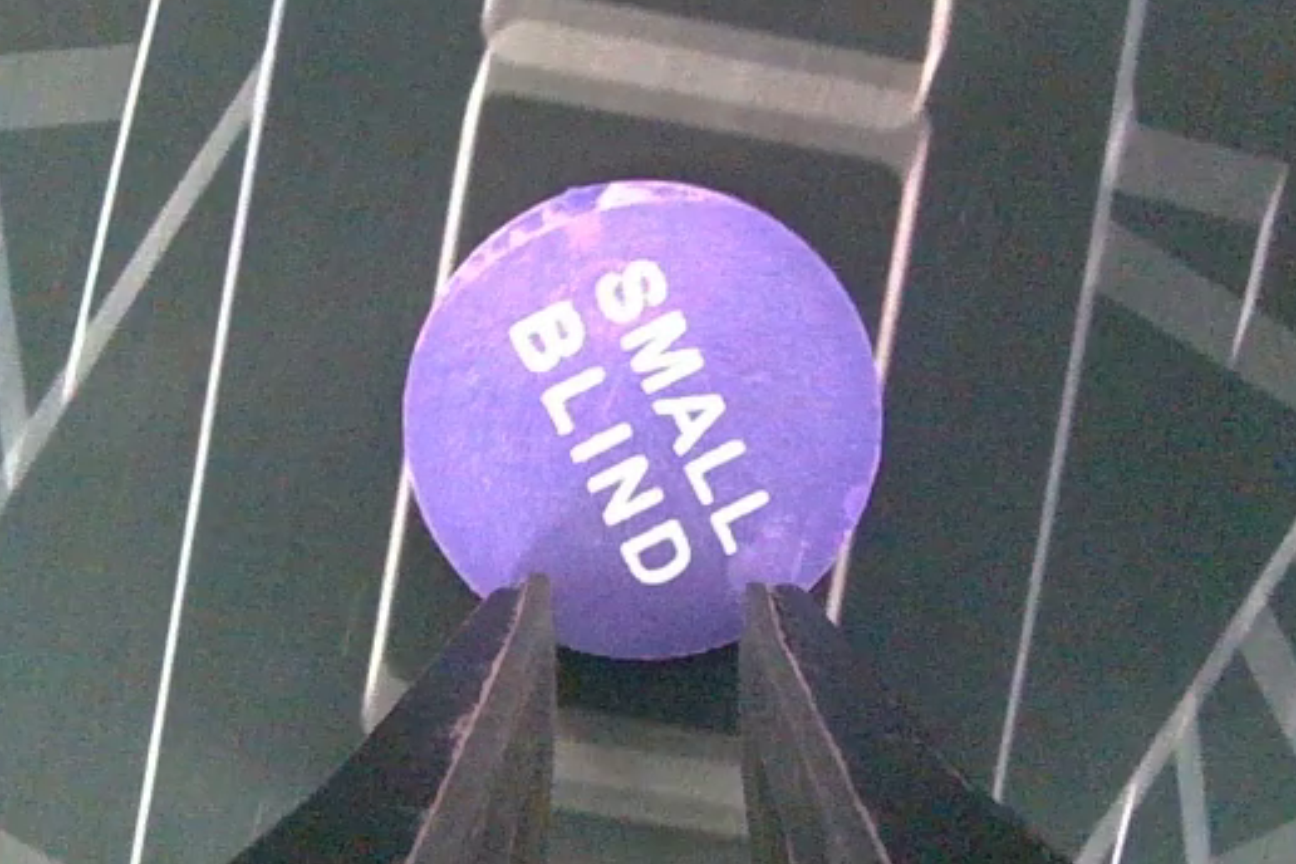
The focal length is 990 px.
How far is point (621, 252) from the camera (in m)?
0.09
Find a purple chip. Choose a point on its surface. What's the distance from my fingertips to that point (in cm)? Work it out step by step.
Where the fingertips would meet: at (648, 636), depth ≈ 9.6 cm
Purple chip: at (644, 405), depth ≈ 9.2 cm
Ahead = object depth − fingertip depth = 9.2 − 9.6 = -0.4 cm
Right of the fingertips ≈ -0.1 cm
Down from the fingertips ≈ -2.3 cm
Distance = √(ahead² + right² + down²) = √((-0.4)² + (-0.1)² + (-2.3)²) = 2.3 cm
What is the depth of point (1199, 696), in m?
0.10
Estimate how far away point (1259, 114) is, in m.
0.10
